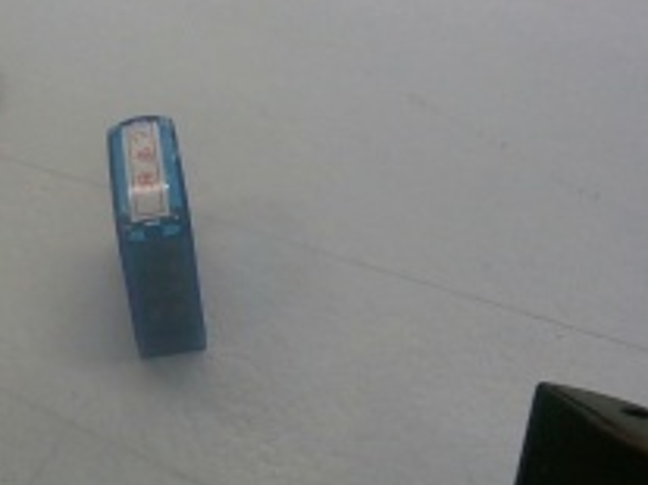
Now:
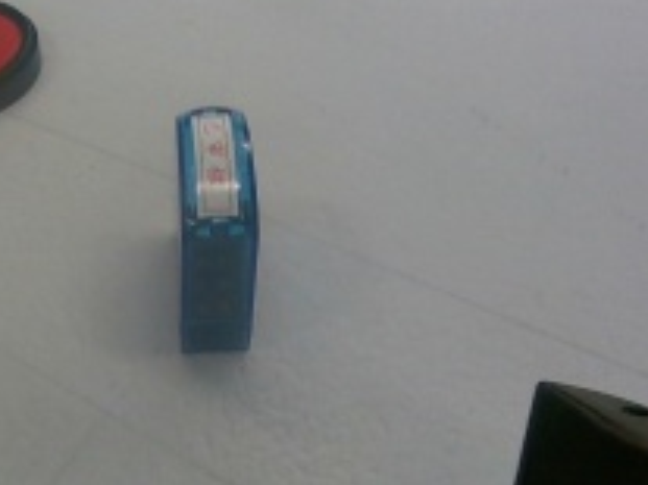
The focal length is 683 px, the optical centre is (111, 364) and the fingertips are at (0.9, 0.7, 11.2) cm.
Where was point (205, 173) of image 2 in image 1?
[135, 179]
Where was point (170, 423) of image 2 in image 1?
[133, 428]
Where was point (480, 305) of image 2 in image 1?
[430, 282]
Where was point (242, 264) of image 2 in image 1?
[183, 263]
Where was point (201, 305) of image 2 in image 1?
[154, 309]
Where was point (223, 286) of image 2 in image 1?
[174, 289]
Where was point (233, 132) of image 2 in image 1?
[160, 138]
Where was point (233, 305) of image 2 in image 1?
[185, 306]
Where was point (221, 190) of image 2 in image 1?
[151, 193]
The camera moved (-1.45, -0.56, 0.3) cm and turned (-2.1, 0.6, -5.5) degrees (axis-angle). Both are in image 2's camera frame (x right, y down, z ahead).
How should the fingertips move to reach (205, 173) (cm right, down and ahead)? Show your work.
Same point in image 1: (135, 179)
Lens distortion: small
Without the rotation = (135, 179) rotated by (2.1, -0.6, 5.5) degrees = (147, 155)
Shift in x = 147 - 205 = -58 px
Pixels from centre = 147 - 111 = 36 px
Depth = (focal length * move right - pixels from centre * move ahead) / shift = (683 * (-1.45) - 36 * 0.3) / (-58) = (-990.35 - 10.8) / (-58) = -1001.15 / (-58) = 17.3 cm
Right of the camera = (x - centre x) * depth / focal length = (205 - 111) * 17.3 / 683 = 2.4 cm
Down from the camera = (y - centre y) * depth / focal length = (173 - 364) * 17.3 / 683 = -4.8 cm
From the fingertips = (right, down, depth) - fingertips = (2.4, -4.8, 17.3) - (0.9, 0.7, 11.2) = (1.5, -5.5, 6.1) cm
If I closed now, would that point be between the fingertips? no
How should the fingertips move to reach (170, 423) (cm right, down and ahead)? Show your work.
Same point in image 1: (133, 428)
Lens distortion: small
Without the rotation = (133, 428) rotated by (2.1, -0.6, 5.5) degrees = (121, 404)
Shift in x = 121 - 170 = -49 px
Pixels from centre = 121 - 111 = 10 px
Depth = (focal length * move right - pixels from centre * move ahead) / shift = (683 * (-1.45) - 10 * 0.3) / (-49) = (-990.35 - 3) / (-49) = -993.35 / (-49) = 20.3 cm
Right of the camera = (x - centre x) * depth / focal length = (170 - 111) * 20.3 / 683 = 1.8 cm
Down from the camera = (y - centre y) * depth / focal length = (423 - 364) * 20.3 / 683 = 1.8 cm
From the fingertips = (right, down, depth) - fingertips = (1.8, 1.8, 20.3) - (0.9, 0.7, 11.2) = (0.9, 1.1, 9.1) cm
If I closed now, would that point be between the fingertips? no
